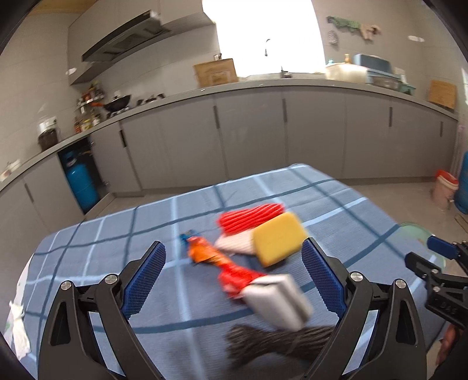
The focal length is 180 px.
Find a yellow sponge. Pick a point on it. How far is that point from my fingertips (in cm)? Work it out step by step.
Where the fingertips would meet: at (231, 239), depth ≈ 13.1 cm
Yellow sponge: at (280, 236), depth ≈ 22.2 cm
Ahead = object depth - fingertip depth = 22.2 - 13.1 = 9.1 cm
Right of the fingertips ≈ 6.3 cm
Down from the fingertips ≈ 2.3 cm
Straight-line distance = sqrt(ahead^2 + right^2 + down^2) = sqrt(9.1^2 + 6.3^2 + 2.3^2) = 11.3 cm
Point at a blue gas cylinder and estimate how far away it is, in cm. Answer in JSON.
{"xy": [77, 173], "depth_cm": 122.1}
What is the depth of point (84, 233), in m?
0.346
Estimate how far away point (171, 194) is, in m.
1.476
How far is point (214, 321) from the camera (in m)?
0.171
